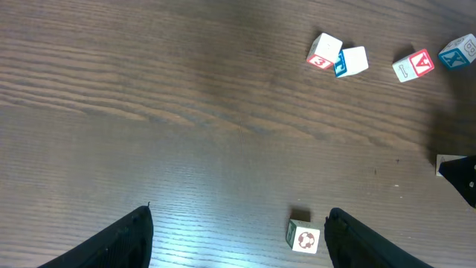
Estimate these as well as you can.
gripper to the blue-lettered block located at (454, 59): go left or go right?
right
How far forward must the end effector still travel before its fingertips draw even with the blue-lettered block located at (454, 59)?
279 millimetres
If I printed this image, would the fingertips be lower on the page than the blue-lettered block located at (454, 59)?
yes
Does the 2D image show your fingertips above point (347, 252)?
yes
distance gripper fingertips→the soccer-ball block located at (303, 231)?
224 millimetres
